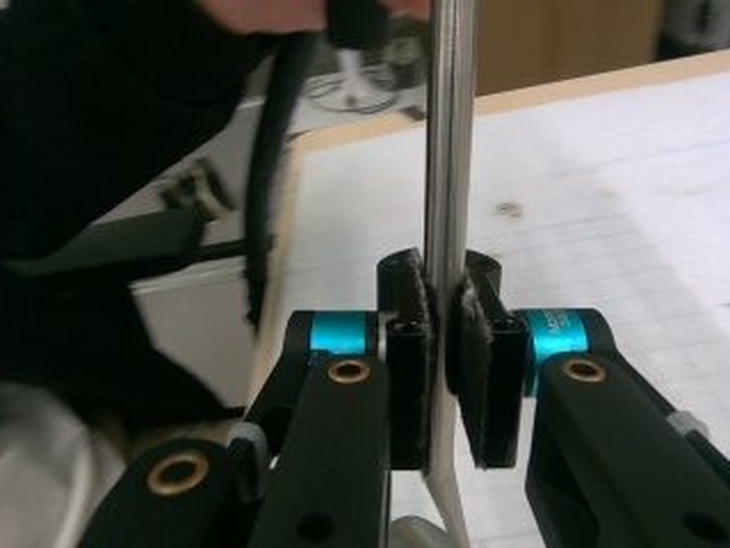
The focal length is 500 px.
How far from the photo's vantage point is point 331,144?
52.1cm

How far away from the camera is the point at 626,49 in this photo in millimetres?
1685

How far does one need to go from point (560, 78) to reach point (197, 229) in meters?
1.671

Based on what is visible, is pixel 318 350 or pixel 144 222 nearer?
pixel 318 350

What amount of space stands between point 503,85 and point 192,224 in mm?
1586

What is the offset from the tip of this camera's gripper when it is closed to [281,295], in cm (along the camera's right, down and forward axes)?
(-6.9, 0.8, 23.1)

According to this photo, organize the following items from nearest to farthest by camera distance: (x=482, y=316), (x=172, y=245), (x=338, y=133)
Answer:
(x=482, y=316) → (x=172, y=245) → (x=338, y=133)

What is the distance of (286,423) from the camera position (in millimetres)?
75

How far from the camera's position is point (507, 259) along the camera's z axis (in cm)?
32.4

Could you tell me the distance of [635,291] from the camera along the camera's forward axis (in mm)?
279

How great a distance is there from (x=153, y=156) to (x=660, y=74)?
50.7 cm

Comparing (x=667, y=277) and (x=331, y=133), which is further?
(x=331, y=133)

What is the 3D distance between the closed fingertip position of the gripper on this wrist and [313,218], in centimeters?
31.1

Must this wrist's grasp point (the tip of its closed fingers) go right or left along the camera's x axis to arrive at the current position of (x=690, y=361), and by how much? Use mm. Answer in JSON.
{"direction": "right", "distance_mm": 147}

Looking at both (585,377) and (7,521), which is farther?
(7,521)

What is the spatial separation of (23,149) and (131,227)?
0.627 feet

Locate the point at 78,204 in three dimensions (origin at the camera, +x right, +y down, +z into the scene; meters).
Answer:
(-0.169, -0.041, 0.298)

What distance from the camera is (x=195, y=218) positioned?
457 millimetres

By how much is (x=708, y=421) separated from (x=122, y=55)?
1.038ft

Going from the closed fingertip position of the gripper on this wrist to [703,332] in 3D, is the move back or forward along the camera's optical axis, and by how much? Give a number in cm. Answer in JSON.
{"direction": "forward", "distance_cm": 13.6}

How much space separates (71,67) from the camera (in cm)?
24.4

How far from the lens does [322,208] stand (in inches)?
16.68

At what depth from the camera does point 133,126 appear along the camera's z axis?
0.860ft

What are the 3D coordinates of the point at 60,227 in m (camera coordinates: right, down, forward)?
(-0.189, -0.029, 0.313)

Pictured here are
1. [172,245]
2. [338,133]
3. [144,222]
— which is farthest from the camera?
[338,133]

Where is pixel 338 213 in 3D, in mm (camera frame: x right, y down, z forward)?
(-21, -50, 412)

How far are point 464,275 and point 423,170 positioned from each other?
359 mm
